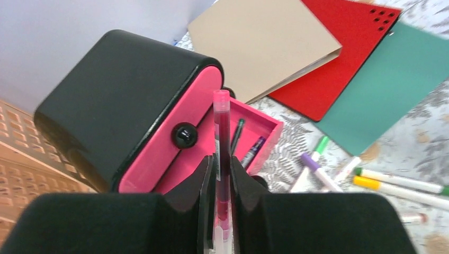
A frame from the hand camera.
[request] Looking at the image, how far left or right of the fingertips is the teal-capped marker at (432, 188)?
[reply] 25.9 cm right
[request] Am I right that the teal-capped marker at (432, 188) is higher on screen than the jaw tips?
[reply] no
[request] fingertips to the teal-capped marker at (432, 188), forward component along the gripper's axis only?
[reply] 4.3 cm
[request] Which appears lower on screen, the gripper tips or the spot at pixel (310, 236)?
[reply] the spot at pixel (310, 236)
